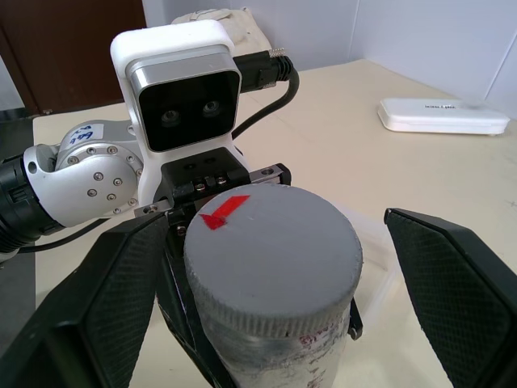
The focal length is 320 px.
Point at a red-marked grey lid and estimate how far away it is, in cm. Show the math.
Location: (271, 262)
Edge pixels: (185, 260), (362, 260)
Apparent size = 362 - 185 = 177 px
Physical size: about 4.7 cm
Distance from the camera = focal length * physical size / apparent size = 320 * 4.7 / 177 = 8.5 cm
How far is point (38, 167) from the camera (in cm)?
19.4
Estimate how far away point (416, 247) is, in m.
0.085
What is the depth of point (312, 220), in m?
0.092
